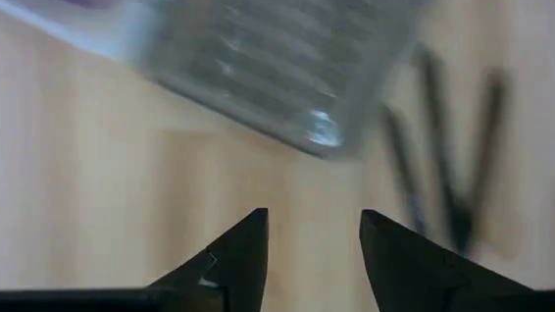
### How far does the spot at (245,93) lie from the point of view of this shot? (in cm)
About 21.0 centimetres

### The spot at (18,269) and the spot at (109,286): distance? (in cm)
About 5.3 centimetres

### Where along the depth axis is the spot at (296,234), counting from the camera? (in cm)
About 21.1 centimetres

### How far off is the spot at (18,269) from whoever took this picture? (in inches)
About 7.6 inches

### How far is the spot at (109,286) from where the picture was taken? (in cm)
About 19.7 centimetres

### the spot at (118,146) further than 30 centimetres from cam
No

